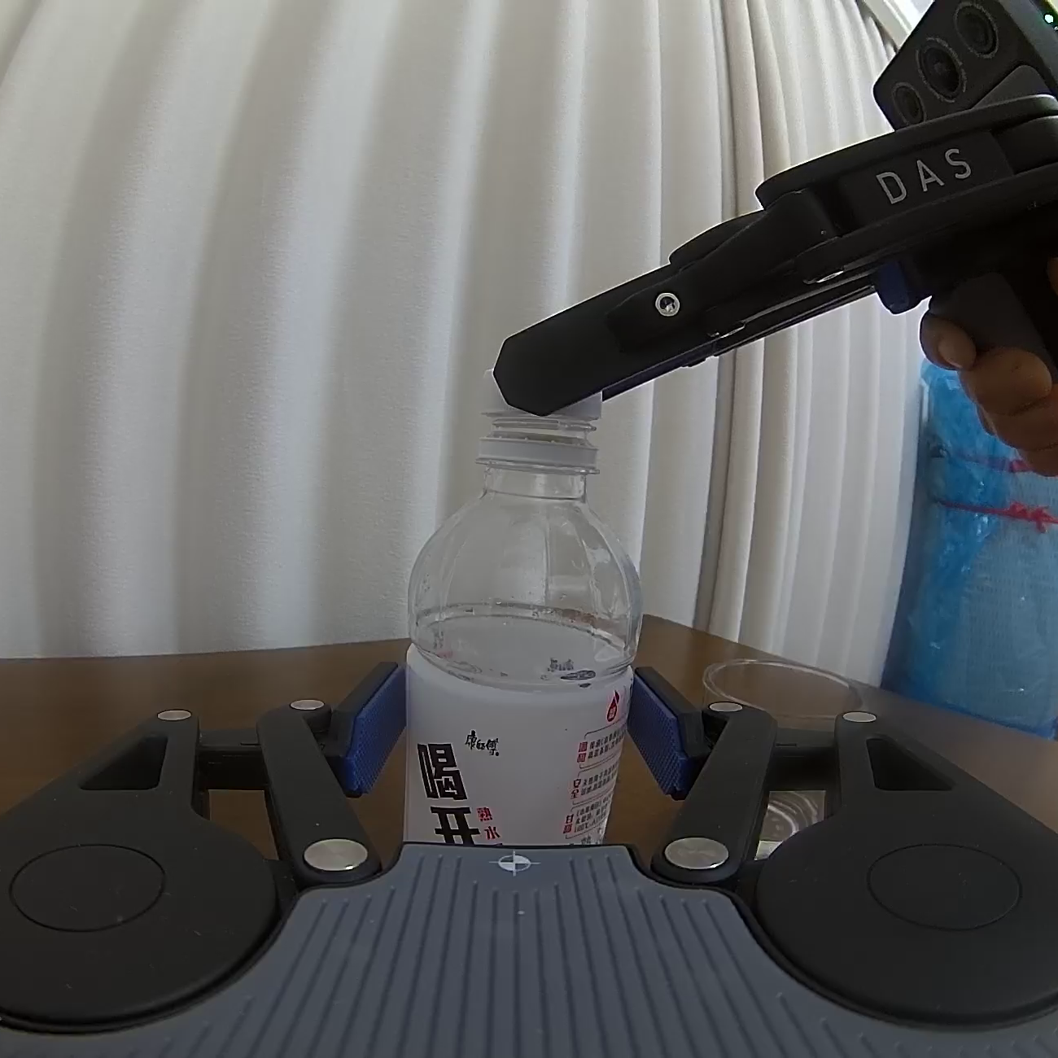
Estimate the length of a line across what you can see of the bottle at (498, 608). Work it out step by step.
True size ~ 5.3 cm
Opposite edges: (410, 606), (641, 613)
Size in the image = sqrt((641 - 410)**2 + (613 - 606)**2) = 231 px
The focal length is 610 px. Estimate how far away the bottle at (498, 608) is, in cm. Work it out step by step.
Depth = focal length * true size / size in the image = 610 * 5.3 / 231 = 14.0 cm
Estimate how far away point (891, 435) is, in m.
1.004
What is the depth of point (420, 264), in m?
0.509
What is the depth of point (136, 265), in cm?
36.3
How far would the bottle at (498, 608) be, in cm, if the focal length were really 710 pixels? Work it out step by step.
Depth = focal length * true size / size in the image = 710 * 5.3 / 231 = 16.3 cm
